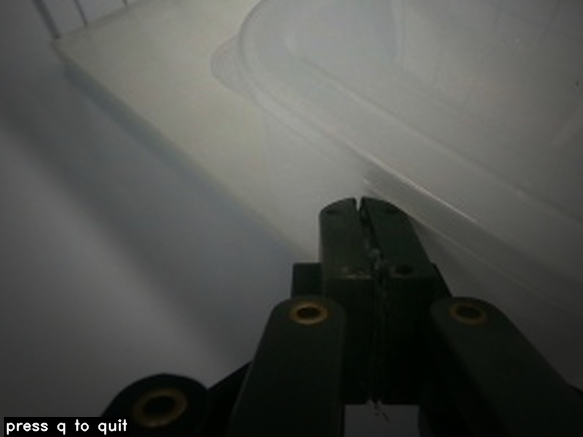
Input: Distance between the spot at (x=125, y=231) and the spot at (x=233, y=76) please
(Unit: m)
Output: Approximately 0.082 metres.
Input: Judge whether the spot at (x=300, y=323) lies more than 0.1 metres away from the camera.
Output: no
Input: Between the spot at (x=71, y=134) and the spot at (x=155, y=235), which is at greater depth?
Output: That would be the spot at (x=71, y=134).
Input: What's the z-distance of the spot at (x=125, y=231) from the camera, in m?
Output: The camera is 0.185 metres from the spot at (x=125, y=231).
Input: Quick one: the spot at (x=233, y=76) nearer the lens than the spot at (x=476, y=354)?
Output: no
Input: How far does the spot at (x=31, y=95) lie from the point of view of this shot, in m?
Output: Maybe 0.234 metres.
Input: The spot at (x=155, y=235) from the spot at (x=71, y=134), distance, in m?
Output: 0.074 metres
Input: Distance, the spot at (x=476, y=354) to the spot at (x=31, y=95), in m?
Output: Roughly 0.242 metres in a straight line.
